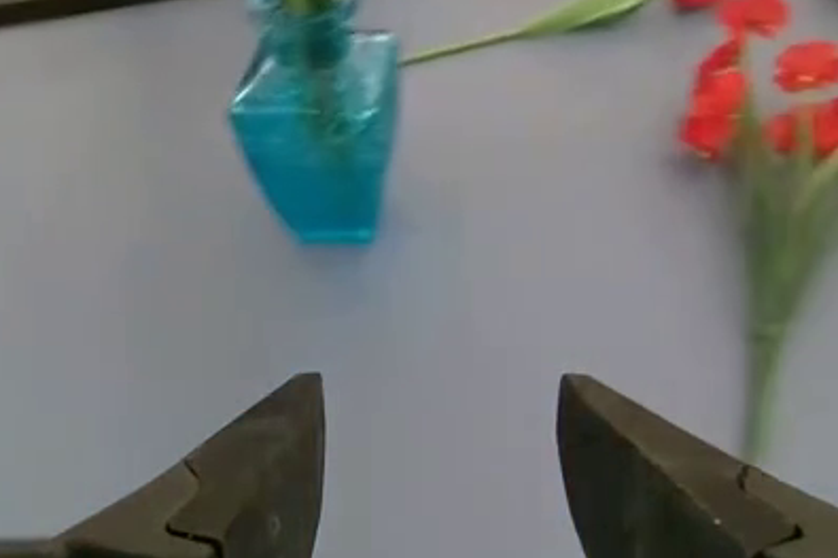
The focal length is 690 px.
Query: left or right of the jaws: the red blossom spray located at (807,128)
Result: Right
